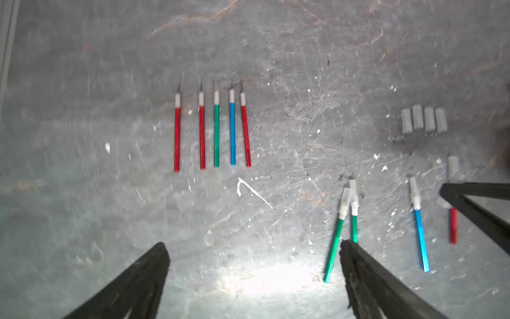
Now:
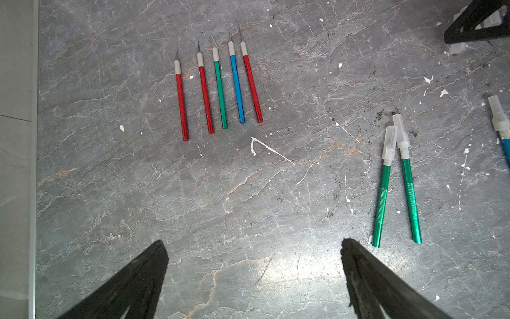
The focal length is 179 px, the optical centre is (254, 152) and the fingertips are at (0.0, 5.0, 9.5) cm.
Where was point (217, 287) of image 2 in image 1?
[188, 315]
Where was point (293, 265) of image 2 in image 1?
[260, 296]
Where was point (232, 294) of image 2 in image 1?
out of view
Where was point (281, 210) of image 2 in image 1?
[256, 247]
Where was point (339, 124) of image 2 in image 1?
[311, 179]
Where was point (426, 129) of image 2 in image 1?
[370, 193]
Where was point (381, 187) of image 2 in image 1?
[335, 235]
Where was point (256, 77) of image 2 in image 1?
[250, 126]
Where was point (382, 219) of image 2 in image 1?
[332, 261]
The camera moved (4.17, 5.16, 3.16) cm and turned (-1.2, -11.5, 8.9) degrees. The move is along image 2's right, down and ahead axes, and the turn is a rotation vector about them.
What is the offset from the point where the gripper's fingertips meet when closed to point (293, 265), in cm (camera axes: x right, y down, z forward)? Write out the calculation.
Same point in image 1: (260, 296)
Lens distortion: small, but non-square pixels can throw off triangulation
Depth ~ 22.8 cm
Right of the camera ~ 4.9 cm
Down from the camera ~ 13.5 cm
Offset = (right, down, depth) - fingertips = (4.9, 13.5, 22.8) - (0.0, 5.0, 9.5) = (4.9, 8.5, 13.3) cm
Is that point where the fingertips would close? no
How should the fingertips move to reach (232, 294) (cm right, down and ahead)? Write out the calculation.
Same point in image 1: out of view, so can't triangulate
Depth ~ 23.2 cm
Right of the camera ~ -2.9 cm
Down from the camera ~ 17.3 cm
Offset = (right, down, depth) - fingertips = (-2.9, 17.3, 23.2) - (0.0, 5.0, 9.5) = (-2.9, 12.3, 13.7) cm
Is that point where the fingertips would close? no
